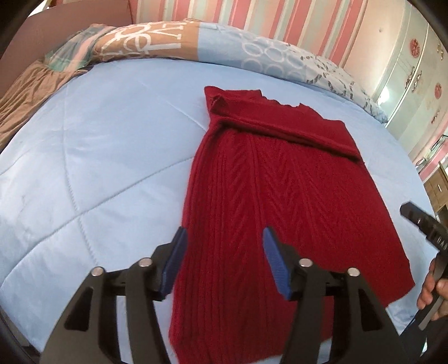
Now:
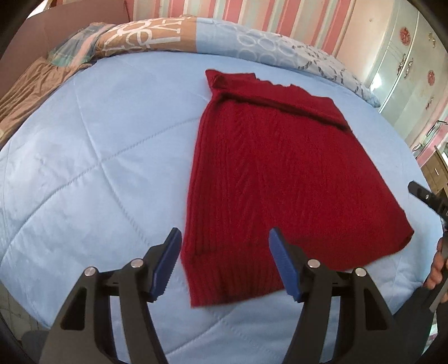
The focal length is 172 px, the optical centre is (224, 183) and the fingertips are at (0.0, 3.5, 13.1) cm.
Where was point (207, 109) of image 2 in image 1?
[203, 143]
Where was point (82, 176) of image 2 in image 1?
[62, 230]
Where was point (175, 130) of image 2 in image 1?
[164, 173]
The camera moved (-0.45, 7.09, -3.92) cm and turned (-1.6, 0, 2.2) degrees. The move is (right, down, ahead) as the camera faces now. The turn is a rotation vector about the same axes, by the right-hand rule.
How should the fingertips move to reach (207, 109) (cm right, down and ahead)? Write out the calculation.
Match in image 1: (203, 143)
Lens distortion: too large to triangulate
Estimated depth ≈ 28.8 cm
Right of the camera ≈ -3.0 cm
Down from the camera ≈ -13.3 cm
From the fingertips = (right, down, depth) - fingertips = (-3.0, -13.3, 28.8) - (0.0, 3.5, 13.1) = (-3.0, -16.8, 15.7) cm
Would closing now pinch that exact spot? no
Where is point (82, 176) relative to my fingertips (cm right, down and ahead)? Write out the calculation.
Match in image 1: (62, 230)
Lens distortion: too large to triangulate
Estimated depth ≈ 17.9 cm
Right of the camera ≈ -19.7 cm
Down from the camera ≈ -1.0 cm
From the fingertips = (right, down, depth) - fingertips = (-19.7, -1.0, 17.9) - (0.0, 3.5, 13.1) = (-19.7, -4.5, 4.8) cm
Would closing now pinch that exact spot? no
